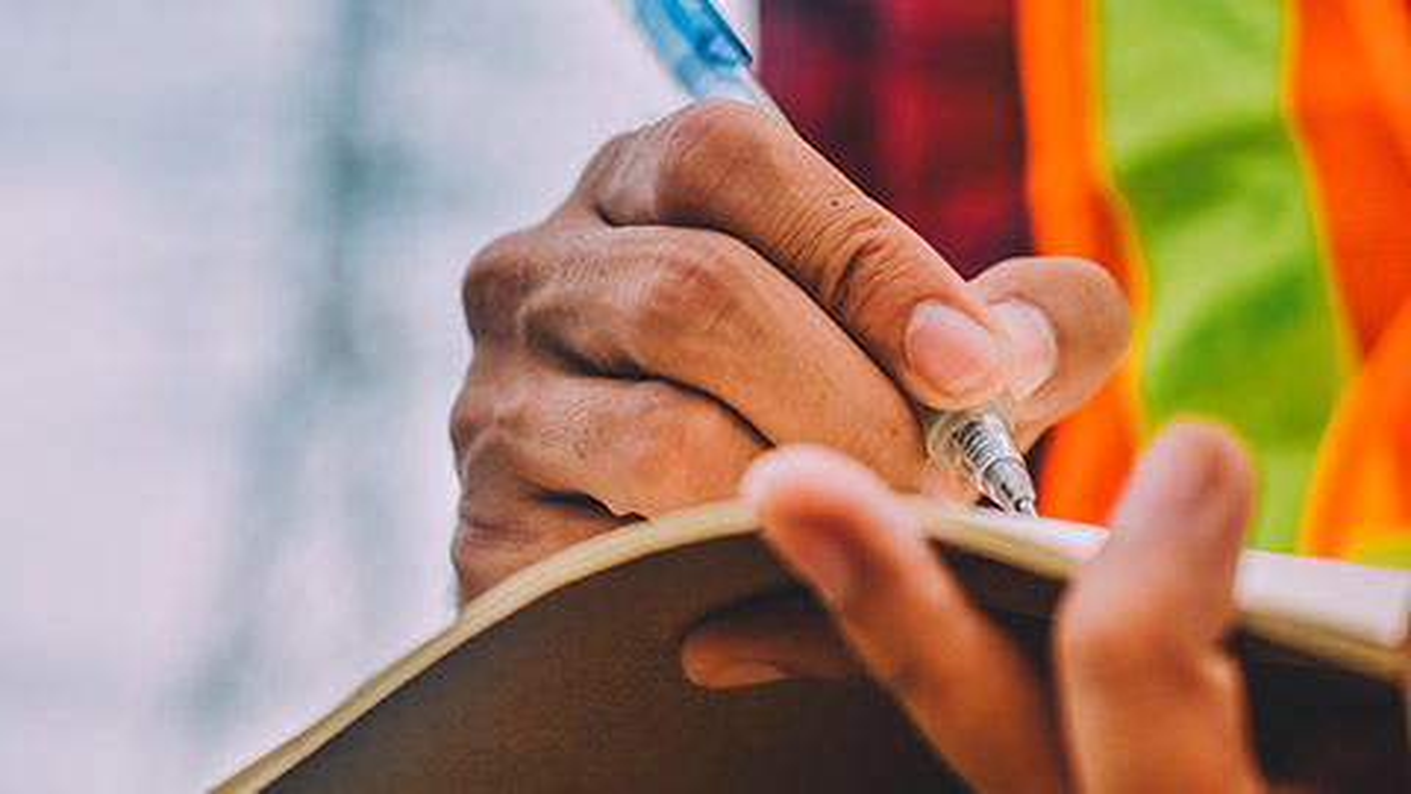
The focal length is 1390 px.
The depth of the pen barrel is 184 mm.
A grasp on the pen barrel requires a jaw opening of about 11 mm.
